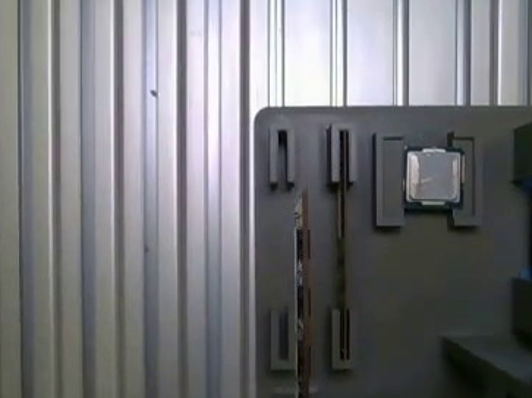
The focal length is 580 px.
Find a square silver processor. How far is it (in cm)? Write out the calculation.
Position in the image: (433, 169)
Edges: (433, 148), (433, 205)
Span in pixels = 205 - 148 = 57 px
Physical span: about 3.4 cm
Distance = focal length * physical span / span in pixels = 580 * 3.4 / 57 = 34.6 cm
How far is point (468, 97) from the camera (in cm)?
36.2
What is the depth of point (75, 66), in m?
0.362
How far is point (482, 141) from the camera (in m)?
0.356
